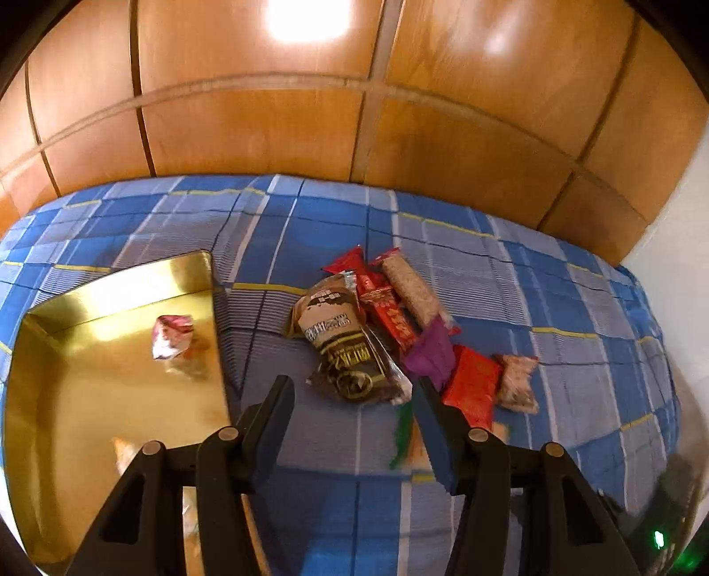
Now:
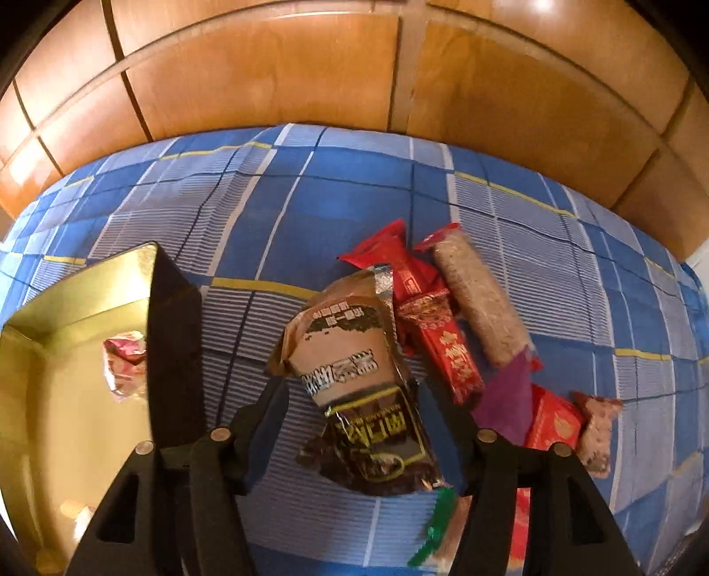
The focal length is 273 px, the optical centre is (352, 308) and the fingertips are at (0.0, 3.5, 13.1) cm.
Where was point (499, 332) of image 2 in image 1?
[425, 309]
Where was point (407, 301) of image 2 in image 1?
[365, 292]
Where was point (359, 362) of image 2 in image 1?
[339, 320]
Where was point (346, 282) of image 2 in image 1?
[328, 280]
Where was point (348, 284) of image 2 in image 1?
[329, 281]
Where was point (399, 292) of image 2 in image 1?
[360, 287]
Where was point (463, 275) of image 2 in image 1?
[401, 278]
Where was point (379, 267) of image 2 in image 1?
[348, 272]
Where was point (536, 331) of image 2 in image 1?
[458, 314]
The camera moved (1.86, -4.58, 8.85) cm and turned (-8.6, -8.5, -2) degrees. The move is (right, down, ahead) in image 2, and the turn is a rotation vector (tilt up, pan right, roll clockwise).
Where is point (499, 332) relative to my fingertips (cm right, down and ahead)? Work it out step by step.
Same point in image 1: (425, 309)
Lens distortion: significant, but it mostly cancels in the depth
With the camera's turn undone = (425, 309) rotated by (8.6, 8.5, 2) degrees = (472, 270)
Disparity in y = 270 - 332 = -62 px
Pixels from centre = 270 - 308 = -38 px
Depth = (focal length · move down - pixels from centre · move ahead) / disparity = (273 · (-4.58) - (-38) · 8.85) / (-62) = (-1250.34 - (-336.3)) / (-62) = -914.04 / (-62) = 14.7 cm
Right of the camera ≈ 8.8 cm
Down from the camera ≈ 1.5 cm
From the fingertips = (right, down, depth) - fingertips = (8.8, 1.5, 14.7) - (0.0, 3.5, 13.1) = (8.8, -2.0, 1.6) cm
Between the fingers? no
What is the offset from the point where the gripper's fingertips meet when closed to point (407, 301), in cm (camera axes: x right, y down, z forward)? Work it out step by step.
Same point in image 1: (365, 292)
Lens distortion: small
With the camera's turn undone = (365, 292) rotated by (8.6, 8.5, 2) degrees = (408, 251)
Disparity in y = 251 - 301 = -50 px
Pixels from centre = 251 - 308 = -57 px
Depth = (focal length · move down - pixels from centre · move ahead) / disparity = (273 · (-4.58) - (-57) · 8.85) / (-50) = (-1250.34 - (-504.45)) / (-50) = -745.89 / (-50) = 14.9 cm
Right of the camera = (x - centre x) · depth / focal length = (407 - 352) · 14.9 / 273 = 3.0 cm
Down from the camera = (y - centre y) · depth / focal length = (301 - 308) · 14.9 / 273 = -0.4 cm
From the fingertips = (right, down, depth) - fingertips = (3.0, -0.4, 14.9) - (0.0, 3.5, 13.1) = (3.0, -3.9, 1.8) cm
Between the fingers? no
